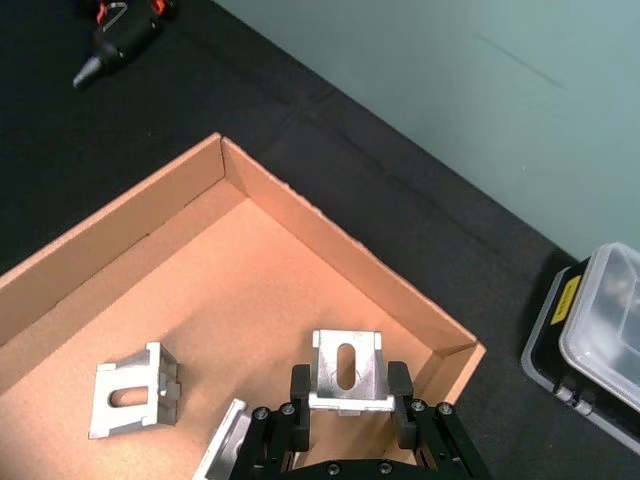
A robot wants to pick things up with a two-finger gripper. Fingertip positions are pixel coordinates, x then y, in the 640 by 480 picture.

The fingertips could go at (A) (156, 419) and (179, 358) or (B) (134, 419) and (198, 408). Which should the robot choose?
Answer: B

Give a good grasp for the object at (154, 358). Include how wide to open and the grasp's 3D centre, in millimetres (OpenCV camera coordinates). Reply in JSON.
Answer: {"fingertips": [[136, 394], [198, 386]], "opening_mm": 30, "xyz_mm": [-76, 75, 196]}

